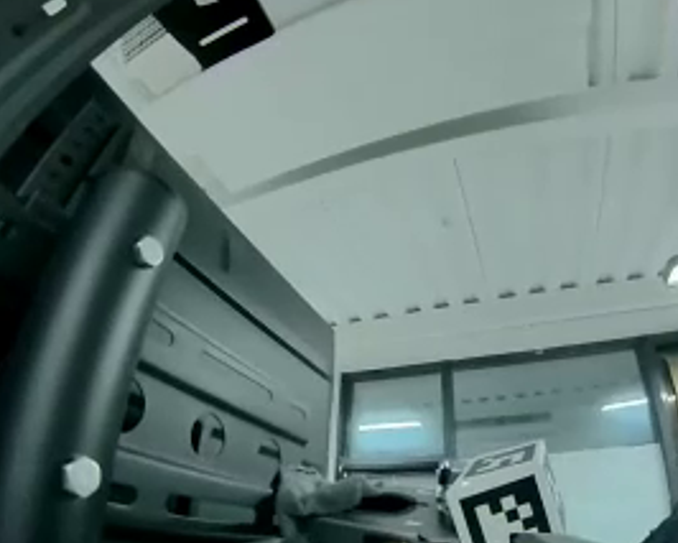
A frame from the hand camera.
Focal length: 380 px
How much greater is the camera distance to the spot at 523,376 than to the spot at 577,52? No need to be exact. Spell it out.
One hundred eighty-three centimetres
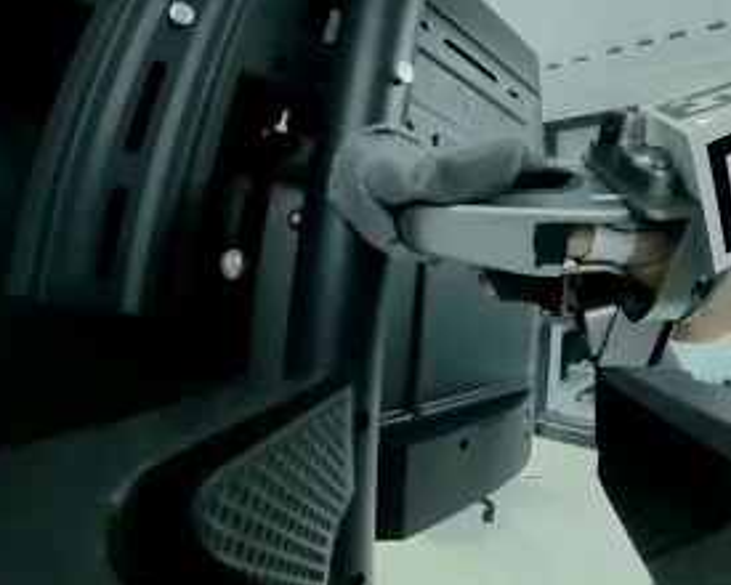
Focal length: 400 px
How much greater is the camera distance to the spot at 325,62 than to the spot at 673,163? No need to be exact. Spell it out.
Ten centimetres
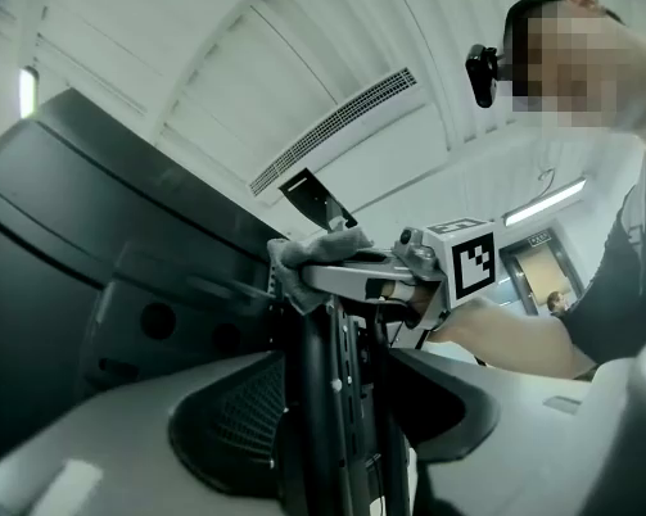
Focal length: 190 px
How much greater is the camera distance to the spot at 496,207 than to the spot at 325,100? No need to be exact. Spell it out.
Ninety centimetres
